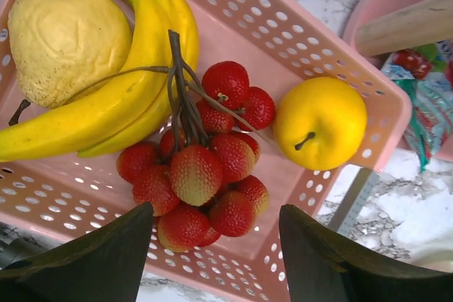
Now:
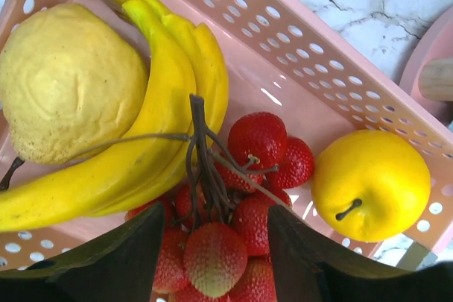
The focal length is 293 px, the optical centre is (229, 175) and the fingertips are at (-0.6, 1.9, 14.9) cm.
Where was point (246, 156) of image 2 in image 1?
[216, 95]
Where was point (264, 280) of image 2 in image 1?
[239, 203]
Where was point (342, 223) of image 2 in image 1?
[300, 152]
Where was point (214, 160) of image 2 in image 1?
[190, 91]
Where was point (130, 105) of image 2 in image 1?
[119, 53]
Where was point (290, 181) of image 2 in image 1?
[256, 121]
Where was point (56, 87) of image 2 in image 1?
[61, 30]
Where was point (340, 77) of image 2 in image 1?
[287, 28]
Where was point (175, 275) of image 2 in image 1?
[163, 193]
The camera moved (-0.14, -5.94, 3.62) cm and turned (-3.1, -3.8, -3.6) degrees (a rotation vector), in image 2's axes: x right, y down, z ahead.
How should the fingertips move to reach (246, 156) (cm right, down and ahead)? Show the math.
Same point in image 1: (216, 95)
Lens distortion: small
With the camera's turn undone = (216, 95) rotated by (3.1, 3.8, 3.6) degrees = (241, 78)
Disparity in y = 78 − 156 = -78 px
Pixels from centre = 78 − 175 = -97 px
Depth = (focal length × move down − pixels from centre × move ahead) ÷ disparity = (293 × (-5.94) − (-97) × 3.62) ÷ (-78) = (-1740.42 − (-351.14)) ÷ (-78) = -1389.28 ÷ (-78) = 17.8 cm
Right of the camera = (x − centre x) × depth ÷ focal length = (246 − 229) × 17.8 ÷ 293 = 1.0 cm
Down from the camera = (y − centre y) × depth ÷ focal length = (156 − 175) × 17.8 ÷ 293 = -1.2 cm
Offset = (right, down, depth) − fingertips = (1.0, -1.2, 17.8) − (-0.6, 1.9, 14.9) = (1.6, -3.1, 2.9) cm
Between the fingers? no
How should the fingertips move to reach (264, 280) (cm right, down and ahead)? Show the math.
Same point in image 1: (239, 203)
Lens distortion: small
With the camera's turn undone = (239, 203) rotated by (3.1, 3.8, 3.6) degrees = (257, 188)
Disparity in y = 188 − 280 = -92 px
Pixels from centre = 188 − 175 = 13 px
Depth = (focal length × move down − pixels from centre × move ahead) ÷ disparity = (293 × (-5.94) − 13 × 3.62) ÷ (-92) = (-1740.42 − 47.06) ÷ (-92) = -1787.48 ÷ (-92) = 19.4 cm
Right of the camera = (x − centre x) × depth ÷ focal length = (264 − 229) × 19.4 ÷ 293 = 2.3 cm
Down from the camera = (y − centre y) × depth ÷ focal length = (280 − 175) × 19.4 ÷ 293 = 7.0 cm
Offset = (right, down, depth) − fingertips = (2.3, 7.0, 19.4) − (-0.6, 1.9, 14.9) = (2.9, 5.1, 4.5) cm
Between the fingers? no
